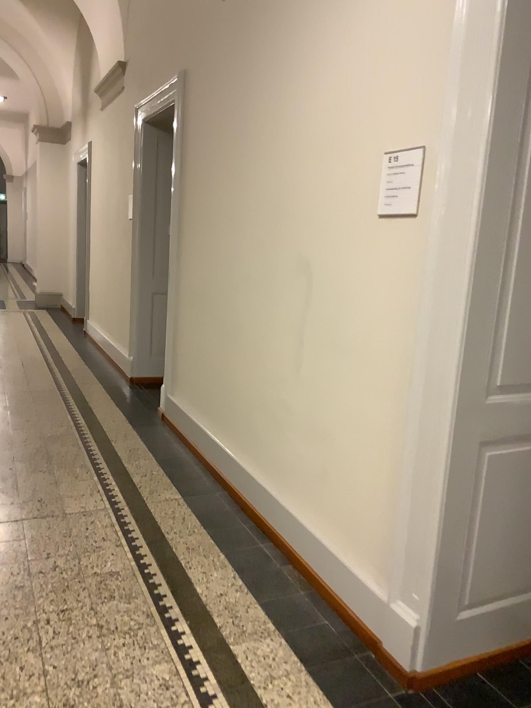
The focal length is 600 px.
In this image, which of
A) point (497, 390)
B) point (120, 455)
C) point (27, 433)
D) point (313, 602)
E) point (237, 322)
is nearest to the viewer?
point (497, 390)

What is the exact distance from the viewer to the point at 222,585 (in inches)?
97.7

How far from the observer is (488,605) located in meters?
2.05

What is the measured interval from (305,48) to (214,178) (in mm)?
1218

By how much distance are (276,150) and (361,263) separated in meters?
0.94

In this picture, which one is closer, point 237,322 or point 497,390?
point 497,390

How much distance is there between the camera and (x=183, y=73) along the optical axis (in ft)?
14.2

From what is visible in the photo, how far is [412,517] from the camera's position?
1961 millimetres

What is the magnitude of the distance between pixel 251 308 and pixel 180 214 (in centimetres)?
152

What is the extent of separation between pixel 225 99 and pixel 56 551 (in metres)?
2.60

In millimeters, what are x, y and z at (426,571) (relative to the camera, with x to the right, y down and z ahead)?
(509, 687, 1904)

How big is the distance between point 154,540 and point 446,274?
1.83 metres

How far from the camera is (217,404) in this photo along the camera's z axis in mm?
3655

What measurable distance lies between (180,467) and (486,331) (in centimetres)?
238

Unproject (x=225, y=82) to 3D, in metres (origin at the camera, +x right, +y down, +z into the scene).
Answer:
(-0.23, -1.59, 3.50)

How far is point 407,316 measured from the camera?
6.65 ft

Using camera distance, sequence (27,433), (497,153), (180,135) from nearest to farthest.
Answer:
1. (497,153)
2. (27,433)
3. (180,135)

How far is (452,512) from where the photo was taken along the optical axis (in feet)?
6.16

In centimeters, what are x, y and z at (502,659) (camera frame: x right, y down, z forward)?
(83, 106, 210)

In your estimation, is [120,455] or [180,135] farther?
[180,135]

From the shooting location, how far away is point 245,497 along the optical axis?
321 cm

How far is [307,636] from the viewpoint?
2.19 meters

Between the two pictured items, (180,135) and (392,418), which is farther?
(180,135)
